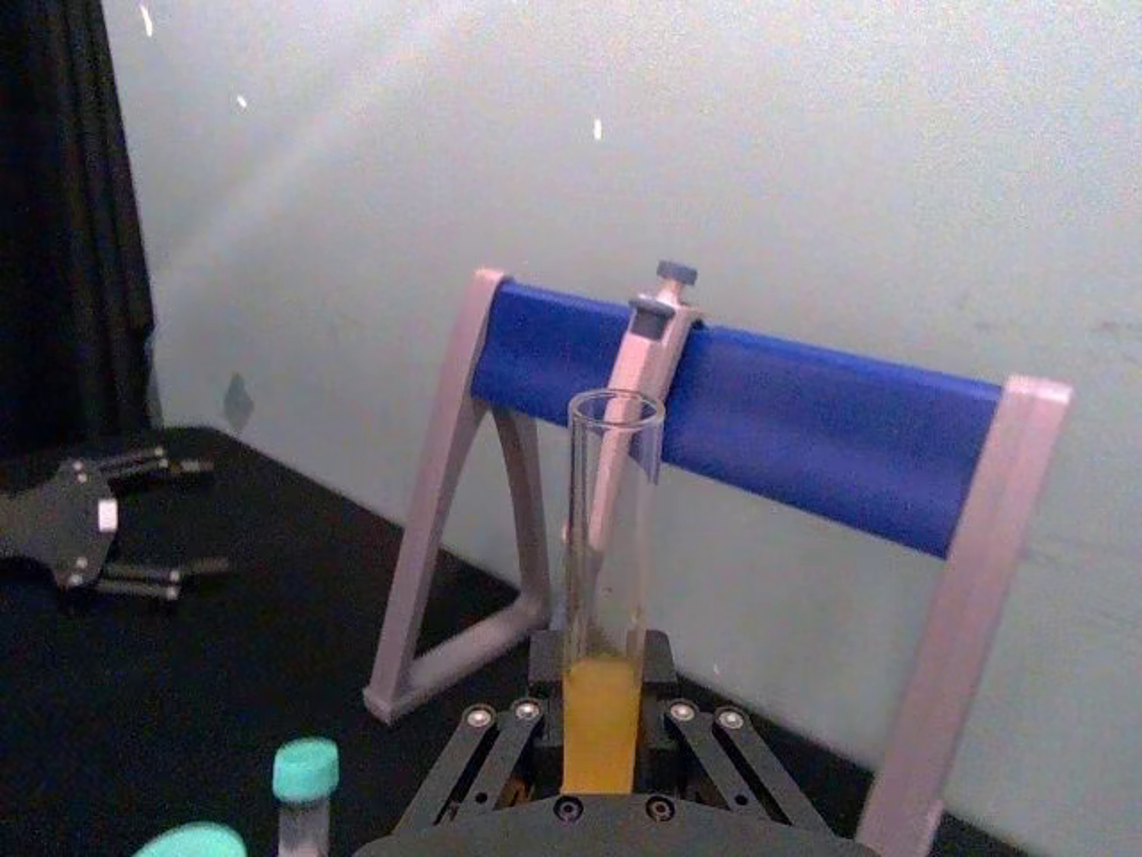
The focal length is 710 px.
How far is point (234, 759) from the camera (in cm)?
38.9
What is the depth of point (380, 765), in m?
0.397
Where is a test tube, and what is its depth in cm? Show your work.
Position in the image: (612, 624)
Edge pixels: (567, 590), (645, 592)
Apparent size = sqrt((645 - 567)^2 + (592 - 590)^2) = 78 px
Physical size: about 1.4 cm
Distance = focal length * physical size / apparent size = 710 * 1.4 / 78 = 12.7 cm
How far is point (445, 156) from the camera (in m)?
0.546
